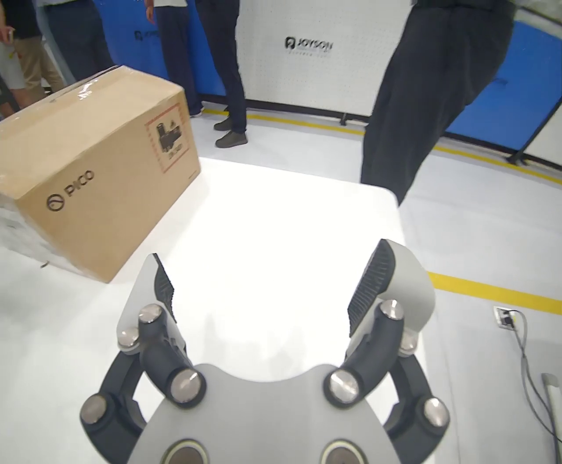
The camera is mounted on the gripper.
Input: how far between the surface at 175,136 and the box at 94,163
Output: About 0.5 ft.
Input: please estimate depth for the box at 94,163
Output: About 0.8 ft.
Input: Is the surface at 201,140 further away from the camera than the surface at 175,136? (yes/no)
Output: Yes.
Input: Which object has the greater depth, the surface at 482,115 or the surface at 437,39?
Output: The surface at 482,115.
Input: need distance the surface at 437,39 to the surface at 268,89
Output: About 6.3 ft.
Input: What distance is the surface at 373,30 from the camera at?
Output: About 5.1 ft.
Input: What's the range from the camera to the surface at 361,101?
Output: About 6.4 ft.
